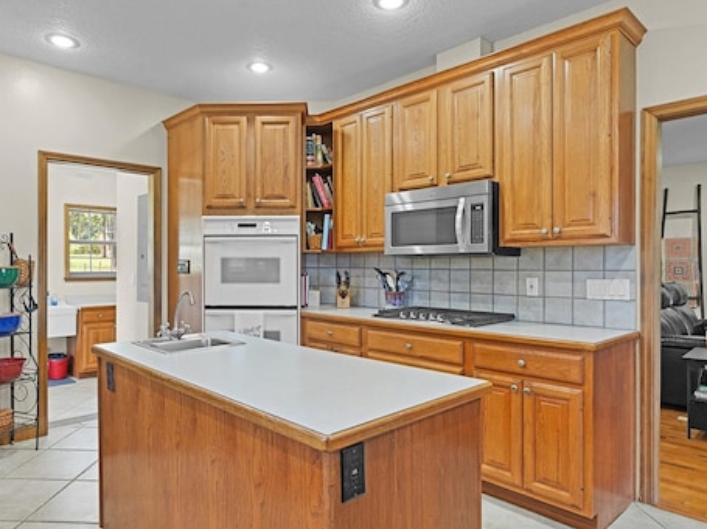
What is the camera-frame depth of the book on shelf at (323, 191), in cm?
418.8
